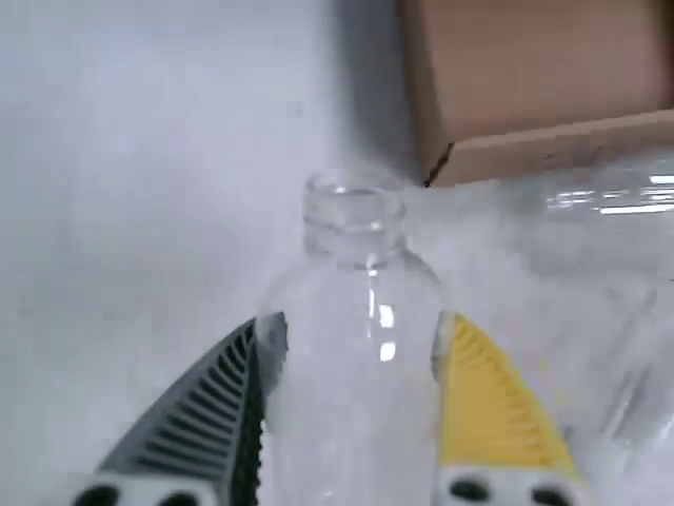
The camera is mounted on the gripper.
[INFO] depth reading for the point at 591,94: 233 mm
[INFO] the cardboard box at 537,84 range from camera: 233 mm
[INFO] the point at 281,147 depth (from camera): 232 mm
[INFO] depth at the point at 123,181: 230 mm
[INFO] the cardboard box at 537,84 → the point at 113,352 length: 239 mm
